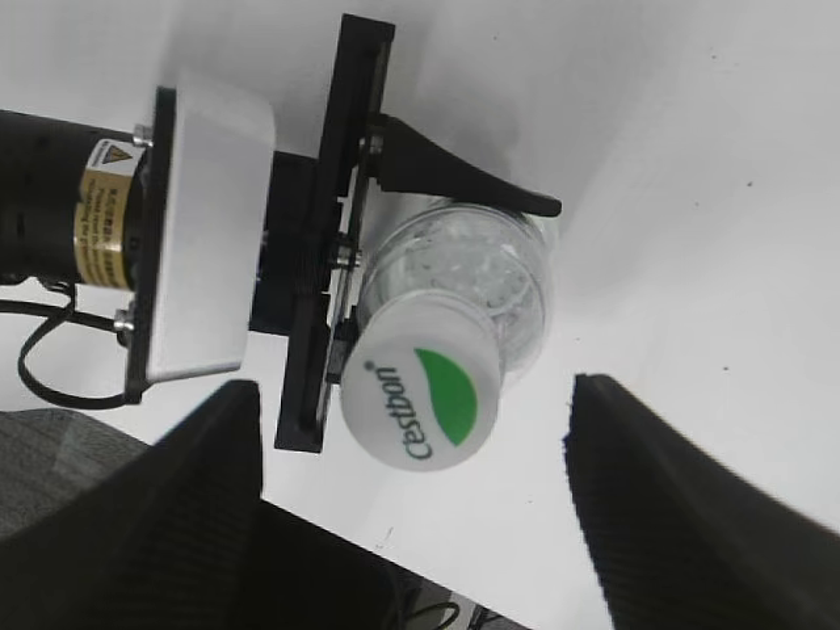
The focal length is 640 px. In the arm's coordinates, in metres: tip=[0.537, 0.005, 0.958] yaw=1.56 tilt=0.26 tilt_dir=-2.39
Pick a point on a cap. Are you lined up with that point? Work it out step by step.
Cap: pixel (423, 395)
Going straight down, the gripper lands at: (422, 412)
Gap right in the image ≈ 0.000 m
Gap up in the image ≈ 0.003 m
Image right, in the arm's axes = (cos(yaw), sin(yaw)) = (cos(1.56), sin(1.56)) = (0.011, 1.000)
Image up, in the arm's axes = (-sin(yaw), cos(yaw)) = (-1.000, 0.011)
Move = gap right · image right + gap up · image up = 0.000 · (0.011, 1.000) + 0.003 · (-1.000, 0.011) = (-0.003, 0.000) m
Goal = tip + move = (0.537, 0.005) + (-0.003, 0.000) = (0.534, 0.005) m
Distance to move = √((-0.003)² + 0.000²) = 0.003 m
Lined up (within 0.02 m)? 0.003 < 0.02, so yes
